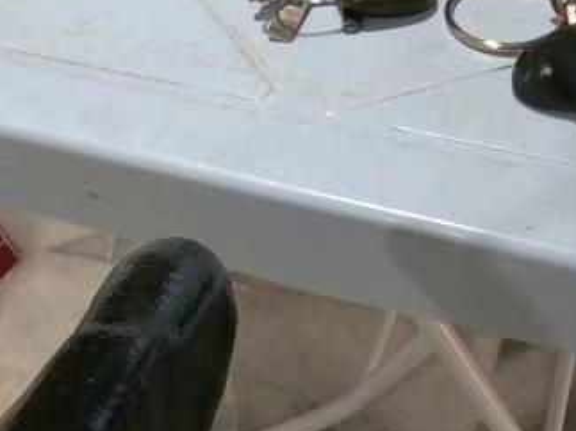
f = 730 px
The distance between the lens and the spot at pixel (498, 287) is 18.1 cm.
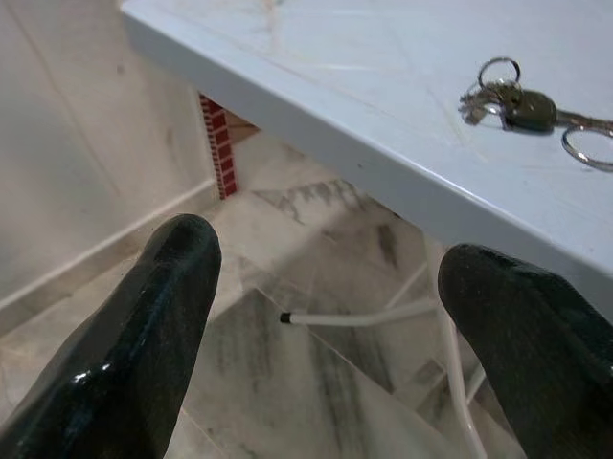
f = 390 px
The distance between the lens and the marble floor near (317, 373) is 87.0 cm.
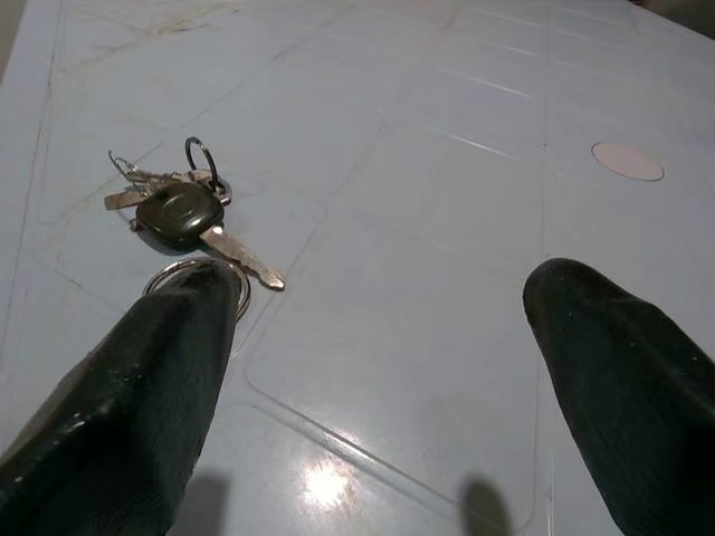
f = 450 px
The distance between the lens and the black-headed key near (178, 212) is 19.1 cm.
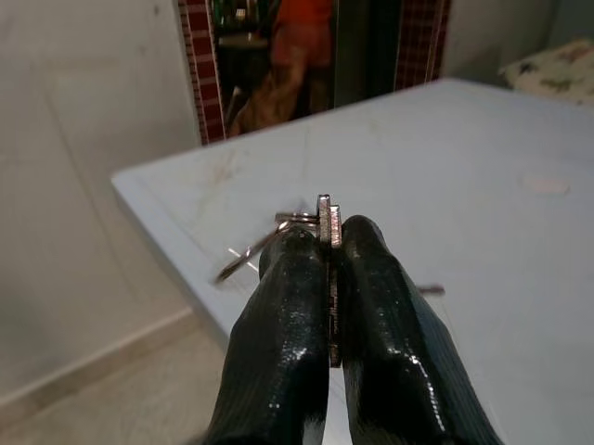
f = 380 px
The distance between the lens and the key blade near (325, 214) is 9.6 cm.
